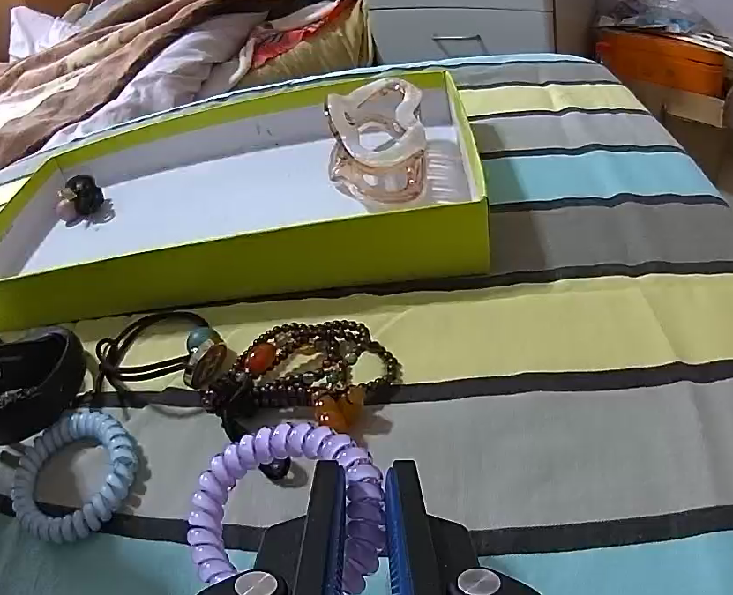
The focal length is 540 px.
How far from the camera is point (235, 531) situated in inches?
5.70

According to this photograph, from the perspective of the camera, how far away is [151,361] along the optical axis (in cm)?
20.5

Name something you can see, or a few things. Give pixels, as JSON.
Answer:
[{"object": "light blue spiral tie", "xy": [76, 479]}, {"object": "brown bead bracelet", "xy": [318, 360]}, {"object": "purple spiral hair tie", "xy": [274, 457]}]

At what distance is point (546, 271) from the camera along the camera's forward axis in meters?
0.204

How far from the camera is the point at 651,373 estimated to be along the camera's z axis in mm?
159

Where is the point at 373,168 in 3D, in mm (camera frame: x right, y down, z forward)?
(3, -55, 229)

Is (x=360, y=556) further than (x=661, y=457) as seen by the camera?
No

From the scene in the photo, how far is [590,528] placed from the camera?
127 millimetres

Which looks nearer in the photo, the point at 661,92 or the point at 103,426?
the point at 103,426

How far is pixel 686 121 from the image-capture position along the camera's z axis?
3.226 ft

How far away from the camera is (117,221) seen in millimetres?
296

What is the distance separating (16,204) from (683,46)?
1186mm

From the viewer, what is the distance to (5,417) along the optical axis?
164 mm

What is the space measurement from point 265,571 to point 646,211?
0.723 ft

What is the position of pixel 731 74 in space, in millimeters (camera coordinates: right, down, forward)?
(772, -493, 894)

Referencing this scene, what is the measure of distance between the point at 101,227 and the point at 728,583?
33.6 cm

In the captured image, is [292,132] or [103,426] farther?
[292,132]

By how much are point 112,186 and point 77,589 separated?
0.278 metres
